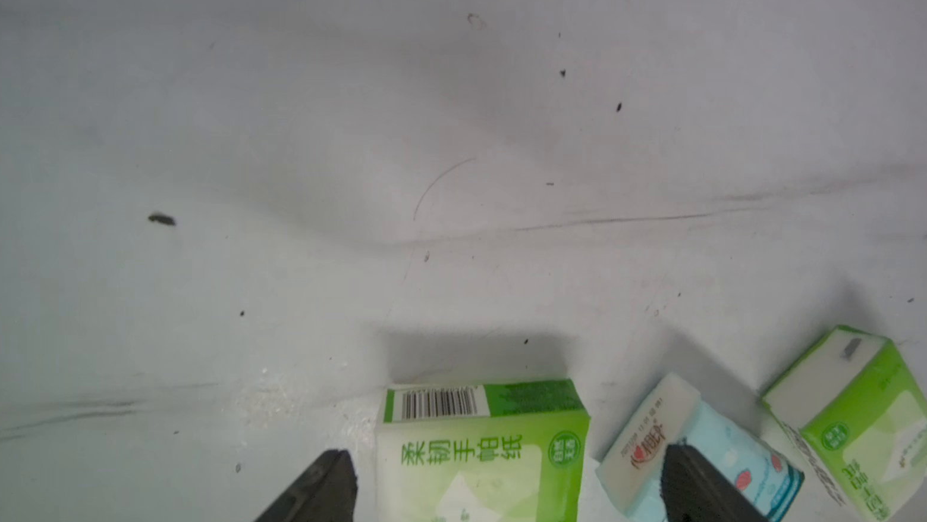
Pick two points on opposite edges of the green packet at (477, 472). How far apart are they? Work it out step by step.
Physical size ≈ 7.1 cm
Opposite edges: (377, 477), (582, 468)
Size in the image = √((582 - 377)² + (477 - 468)²) = 205 px
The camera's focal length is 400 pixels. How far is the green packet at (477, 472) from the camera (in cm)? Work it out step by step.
Distance from the camera = focal length · physical size / size in the image = 400 · 7.1 / 205 = 13.9 cm
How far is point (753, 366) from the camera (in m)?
0.185
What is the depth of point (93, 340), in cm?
12.6
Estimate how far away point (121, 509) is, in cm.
13.8
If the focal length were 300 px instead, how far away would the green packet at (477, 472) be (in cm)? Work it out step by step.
Distance from the camera = focal length · physical size / size in the image = 300 · 7.1 / 205 = 10.4 cm
